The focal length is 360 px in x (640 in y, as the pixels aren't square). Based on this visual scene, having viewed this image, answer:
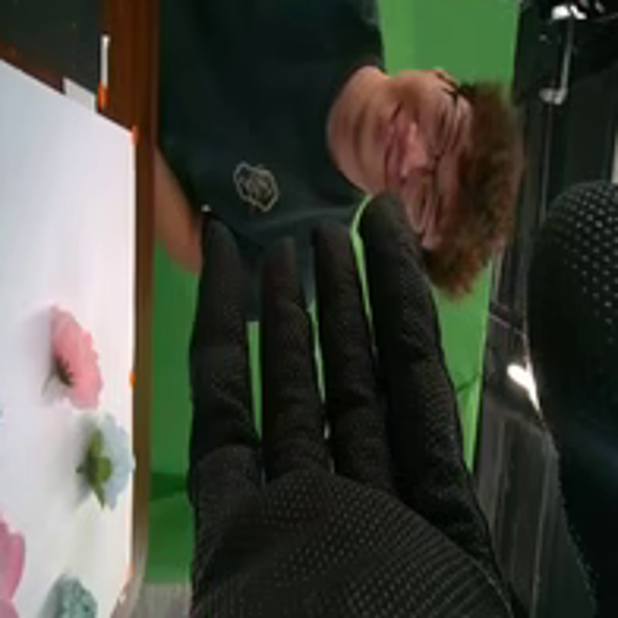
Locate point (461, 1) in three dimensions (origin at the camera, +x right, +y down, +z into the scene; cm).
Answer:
(63.6, -71.9, 145.1)

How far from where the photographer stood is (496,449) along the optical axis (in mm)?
2531

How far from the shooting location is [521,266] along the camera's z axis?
246.2 cm

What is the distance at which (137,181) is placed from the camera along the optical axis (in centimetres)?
41.3

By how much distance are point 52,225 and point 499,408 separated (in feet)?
9.141

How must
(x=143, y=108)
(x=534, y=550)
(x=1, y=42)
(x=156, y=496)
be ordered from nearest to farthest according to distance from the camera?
1. (x=1, y=42)
2. (x=143, y=108)
3. (x=156, y=496)
4. (x=534, y=550)

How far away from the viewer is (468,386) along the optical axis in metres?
1.433

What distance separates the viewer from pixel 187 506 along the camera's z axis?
141.6cm

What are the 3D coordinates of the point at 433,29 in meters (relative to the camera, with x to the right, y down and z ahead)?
(0.512, -0.644, 1.440)

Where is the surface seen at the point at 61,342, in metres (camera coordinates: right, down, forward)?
(-0.184, 0.014, 0.274)

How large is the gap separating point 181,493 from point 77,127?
1257 millimetres

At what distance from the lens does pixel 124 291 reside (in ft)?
1.282

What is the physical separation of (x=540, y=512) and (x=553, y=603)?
0.980 ft

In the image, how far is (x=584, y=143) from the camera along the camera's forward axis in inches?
81.57

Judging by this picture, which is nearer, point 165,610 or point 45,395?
point 45,395

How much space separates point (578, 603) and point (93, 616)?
2.446 metres

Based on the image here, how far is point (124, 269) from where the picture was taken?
38.9cm

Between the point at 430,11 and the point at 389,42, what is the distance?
194 millimetres

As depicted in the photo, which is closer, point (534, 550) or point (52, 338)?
point (52, 338)

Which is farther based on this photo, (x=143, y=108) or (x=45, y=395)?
(x=143, y=108)

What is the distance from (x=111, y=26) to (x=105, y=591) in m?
0.320

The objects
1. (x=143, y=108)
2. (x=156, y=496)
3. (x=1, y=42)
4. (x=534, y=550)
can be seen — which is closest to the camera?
(x=1, y=42)

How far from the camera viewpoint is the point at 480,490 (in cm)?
265.0
